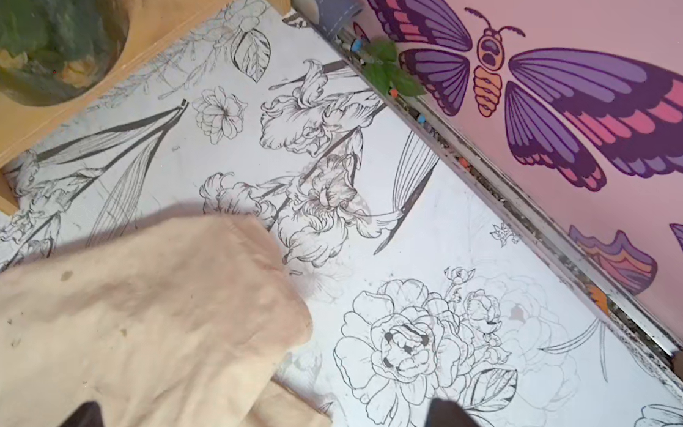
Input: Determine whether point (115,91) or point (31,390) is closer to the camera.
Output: point (31,390)
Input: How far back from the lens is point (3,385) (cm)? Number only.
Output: 32.8
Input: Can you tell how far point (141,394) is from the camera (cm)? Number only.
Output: 33.4
